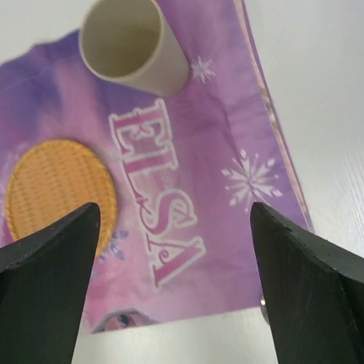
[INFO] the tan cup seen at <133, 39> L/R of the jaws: left
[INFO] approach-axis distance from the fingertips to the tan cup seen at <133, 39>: 0.271 m
